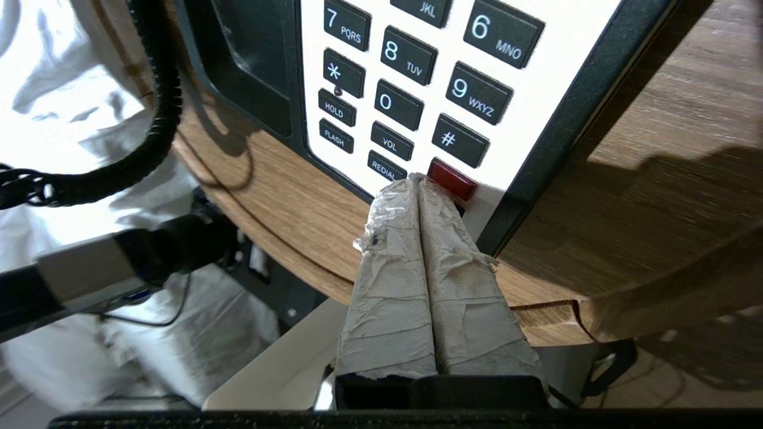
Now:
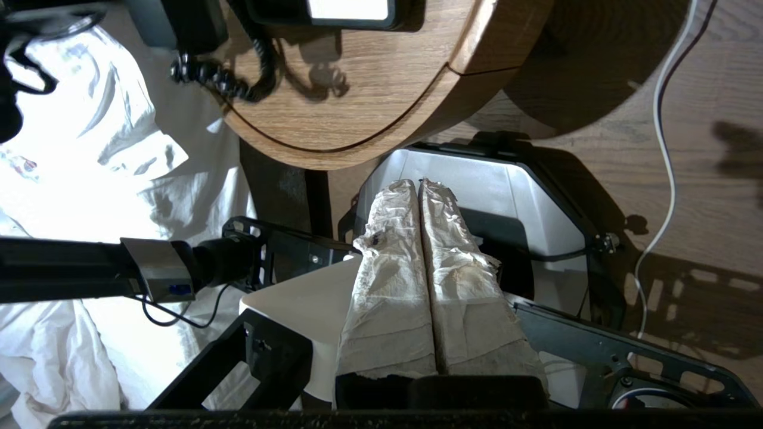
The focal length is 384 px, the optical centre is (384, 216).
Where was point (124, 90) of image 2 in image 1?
[36, 7]
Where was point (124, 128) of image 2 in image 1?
[45, 65]
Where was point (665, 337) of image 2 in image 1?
[652, 353]
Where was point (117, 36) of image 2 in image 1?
out of view
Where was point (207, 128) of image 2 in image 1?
hidden
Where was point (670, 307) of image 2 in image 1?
[670, 331]
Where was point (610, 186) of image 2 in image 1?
hidden
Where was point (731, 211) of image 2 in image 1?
out of view
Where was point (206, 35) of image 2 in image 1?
moved
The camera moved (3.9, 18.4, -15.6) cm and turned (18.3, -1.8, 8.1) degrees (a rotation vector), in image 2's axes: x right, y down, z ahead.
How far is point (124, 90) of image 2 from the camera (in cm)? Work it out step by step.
In image 1: (36, 7)
Lens distortion: small
With the camera's turn undone = (36, 7) rotated by (-18.3, 1.8, -8.1) degrees = (72, 192)
Parallax in y = 192 - 90 = 102 px
Pixels from centre = 192 - 216 = -24 px
Depth = (focal length * move down - pixels from centre * move ahead) / parallax = (384 * 18.4 - (-24) * (-15.6)) / 102 = (7065.6 - 374.4) / 102 = 6691.2 / 102 = 65.6 cm
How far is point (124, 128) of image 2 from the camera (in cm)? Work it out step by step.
In image 1: (45, 65)
Lens distortion: small
With the camera's turn undone = (45, 65) rotated by (-18.3, 1.8, -8.1) degrees = (74, 240)
Parallax in y = 240 - 128 = 112 px
Pixels from centre = 240 - 216 = 24 px
Depth = (focal length * move down - pixels from centre * move ahead) / parallax = (384 * 18.4 - 24 * (-15.6)) / 112 = (7065.6 - (-374.4)) / 112 = 7440 / 112 = 66.4 cm
